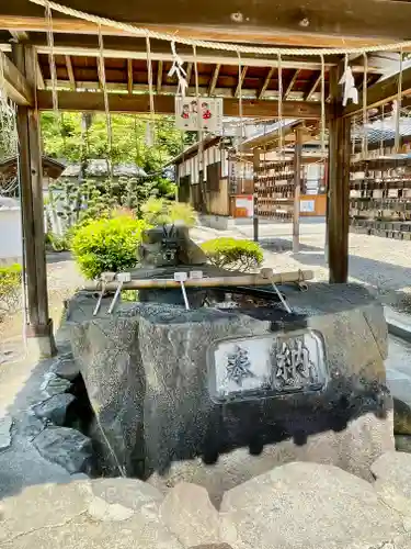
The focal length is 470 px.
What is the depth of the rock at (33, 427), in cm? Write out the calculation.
Endpoints: (40, 418), (22, 438)
Actual span ≈ 20.5 cm
Span in pixels = √((40 − 22)² + (438 − 418)²) = 27 px
Distance = focal length × actual span / span in pixels = 470 × 20.5 / 27 = 356.9 cm
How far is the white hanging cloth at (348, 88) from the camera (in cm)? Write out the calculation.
Endpoints: (348, 65), (355, 104)
Actual span ≈ 31.2 cm
Span in pixels = √((355 − 348)² + (104 − 65)²) = 40 px
Distance = focal length × actual span / span in pixels = 470 × 31.2 / 40 = 366.6 cm
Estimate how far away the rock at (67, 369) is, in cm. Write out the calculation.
Endpoints: (52, 369), (78, 369)
Actual span ≈ 27.2 cm
Span in pixels = 78 − 52 = 26 px
Distance = focal length × actual span / span in pixels = 470 × 27.2 / 26 = 491.7 cm
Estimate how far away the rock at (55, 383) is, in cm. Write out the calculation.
Endpoints: (45, 375), (69, 387)
Actual span ≈ 25.6 cm
Span in pixels = √((69 − 45)² + (387 − 375)²) = 27 px
Distance = focal length × actual span / span in pixels = 470 × 25.6 / 27 = 445.6 cm
